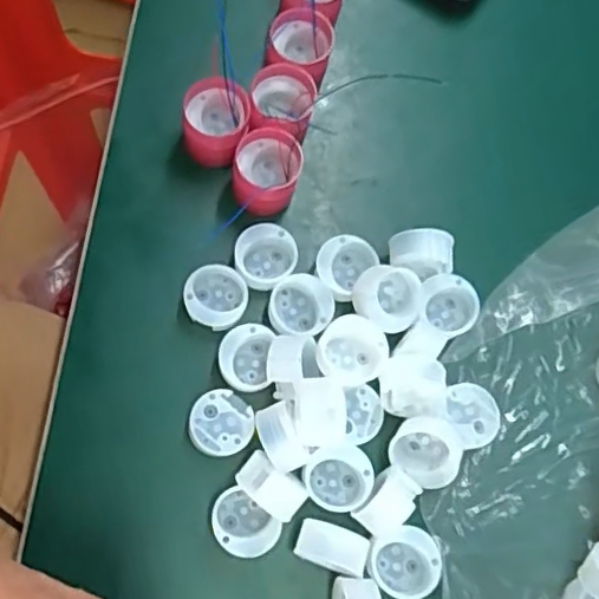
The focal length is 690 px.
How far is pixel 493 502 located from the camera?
297 millimetres

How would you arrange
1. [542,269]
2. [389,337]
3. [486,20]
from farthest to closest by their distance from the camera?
[486,20] → [542,269] → [389,337]

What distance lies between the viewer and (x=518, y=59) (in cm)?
83.3

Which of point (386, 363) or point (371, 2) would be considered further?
point (371, 2)

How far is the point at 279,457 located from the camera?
10.58 inches

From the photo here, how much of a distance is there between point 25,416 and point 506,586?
25.8cm

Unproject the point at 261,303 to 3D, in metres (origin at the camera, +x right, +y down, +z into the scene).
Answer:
(-0.017, 0.002, 0.312)

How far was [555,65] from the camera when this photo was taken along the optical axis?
33.05 inches

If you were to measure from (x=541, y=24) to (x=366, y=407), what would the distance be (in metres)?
0.656

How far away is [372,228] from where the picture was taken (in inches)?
13.27

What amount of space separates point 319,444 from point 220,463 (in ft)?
0.139

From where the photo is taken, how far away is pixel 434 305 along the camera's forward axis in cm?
31.6

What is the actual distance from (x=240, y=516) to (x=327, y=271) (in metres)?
0.111

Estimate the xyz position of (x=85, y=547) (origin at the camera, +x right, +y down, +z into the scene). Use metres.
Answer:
(-0.087, 0.102, 0.276)

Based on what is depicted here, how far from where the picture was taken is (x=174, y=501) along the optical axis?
0.927ft

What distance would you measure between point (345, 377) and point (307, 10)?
0.558ft

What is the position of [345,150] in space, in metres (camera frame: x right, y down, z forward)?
(0.021, -0.071, 0.337)

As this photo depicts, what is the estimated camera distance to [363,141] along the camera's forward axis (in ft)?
1.121

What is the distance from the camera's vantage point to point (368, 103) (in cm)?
34.6

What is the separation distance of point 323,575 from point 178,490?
66mm

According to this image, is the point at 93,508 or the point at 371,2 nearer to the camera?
the point at 93,508

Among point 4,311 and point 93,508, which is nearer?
point 93,508

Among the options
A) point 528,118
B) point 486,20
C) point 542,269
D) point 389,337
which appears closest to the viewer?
point 389,337
